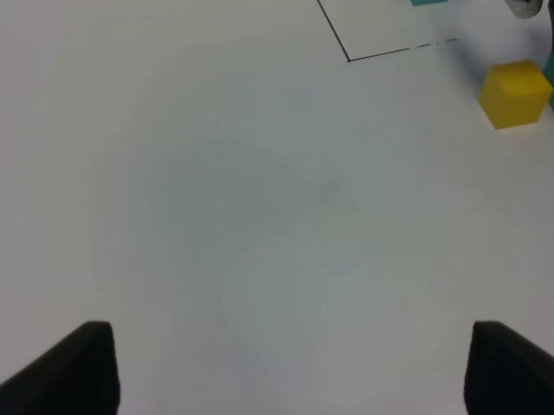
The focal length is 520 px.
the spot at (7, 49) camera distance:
21.4in
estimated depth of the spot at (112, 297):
14.0in
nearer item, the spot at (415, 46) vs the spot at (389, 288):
the spot at (389, 288)
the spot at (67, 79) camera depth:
20.1in
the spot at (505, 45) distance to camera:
21.5in
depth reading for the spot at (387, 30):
22.2in
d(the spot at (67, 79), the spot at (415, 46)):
13.8in
